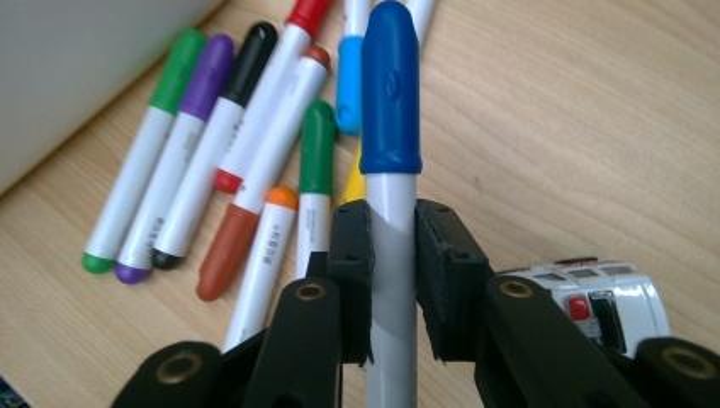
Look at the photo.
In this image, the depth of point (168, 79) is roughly 187 millimetres.
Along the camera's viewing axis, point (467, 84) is 183 millimetres out.
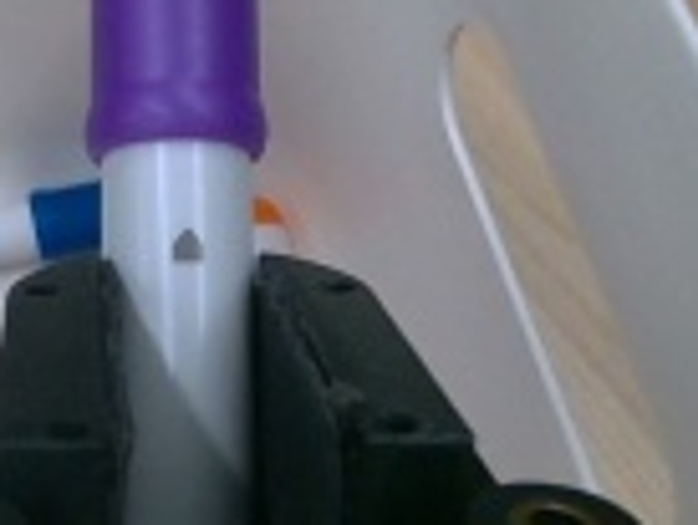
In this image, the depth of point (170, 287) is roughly 91 millimetres.
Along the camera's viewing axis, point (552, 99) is 162 millimetres out.
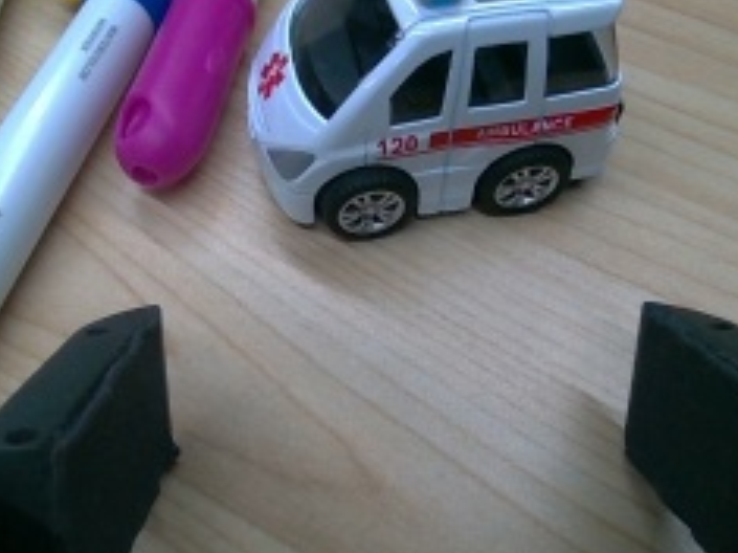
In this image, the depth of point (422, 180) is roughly 117 millimetres.
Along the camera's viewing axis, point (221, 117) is 139 millimetres out.
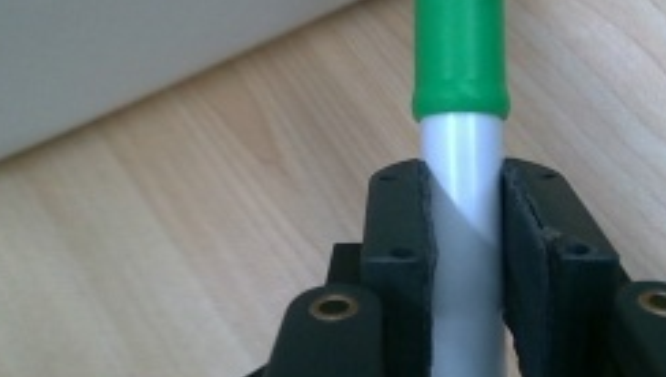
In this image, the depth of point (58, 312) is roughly 186 millimetres.
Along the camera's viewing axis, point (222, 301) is 176 millimetres out.
